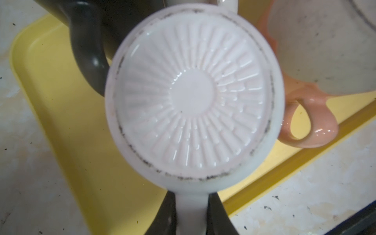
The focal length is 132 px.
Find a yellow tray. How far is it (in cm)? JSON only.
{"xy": [71, 122], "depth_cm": 14.7}
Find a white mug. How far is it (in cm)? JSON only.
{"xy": [193, 97], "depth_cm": 6.6}
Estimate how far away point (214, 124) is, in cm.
6.4
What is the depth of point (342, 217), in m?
0.14
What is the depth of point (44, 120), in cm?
14.0
